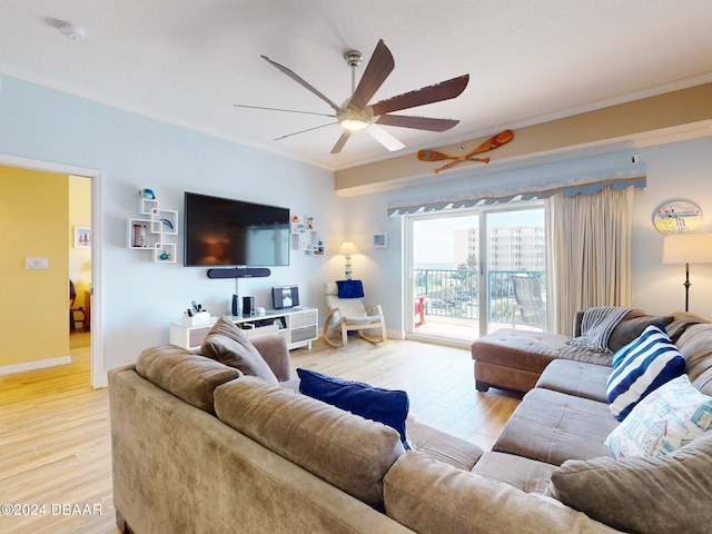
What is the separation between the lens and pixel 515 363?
2850 millimetres

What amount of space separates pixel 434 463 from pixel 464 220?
424cm

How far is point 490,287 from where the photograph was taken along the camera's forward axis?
4418 mm

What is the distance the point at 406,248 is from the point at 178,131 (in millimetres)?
3263

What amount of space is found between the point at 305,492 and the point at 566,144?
386 cm

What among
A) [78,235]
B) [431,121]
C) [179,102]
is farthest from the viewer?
[78,235]

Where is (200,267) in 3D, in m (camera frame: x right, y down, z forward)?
(-1.75, 0.01, 3.88)

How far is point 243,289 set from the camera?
4273 millimetres

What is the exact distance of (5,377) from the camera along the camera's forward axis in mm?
3365

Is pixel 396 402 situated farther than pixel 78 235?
No

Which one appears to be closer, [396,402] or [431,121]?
[396,402]

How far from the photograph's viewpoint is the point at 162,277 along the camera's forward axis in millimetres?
3580

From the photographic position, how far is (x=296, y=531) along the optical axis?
0.77m

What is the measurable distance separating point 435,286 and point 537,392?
10.3ft

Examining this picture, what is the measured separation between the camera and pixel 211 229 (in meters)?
3.83

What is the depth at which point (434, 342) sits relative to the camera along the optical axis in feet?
15.8

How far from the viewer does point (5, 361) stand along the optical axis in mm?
3475

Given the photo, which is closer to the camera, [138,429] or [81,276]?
[138,429]

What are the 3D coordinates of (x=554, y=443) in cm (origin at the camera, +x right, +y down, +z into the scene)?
(83, 74, 144)

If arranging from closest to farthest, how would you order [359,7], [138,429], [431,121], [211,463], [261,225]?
[211,463], [138,429], [359,7], [431,121], [261,225]

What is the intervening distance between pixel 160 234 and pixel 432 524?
3.64 meters

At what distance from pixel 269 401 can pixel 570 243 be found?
3.72 m

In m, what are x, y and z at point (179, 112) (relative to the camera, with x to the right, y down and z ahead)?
(-1.77, -1.55, 3.46)
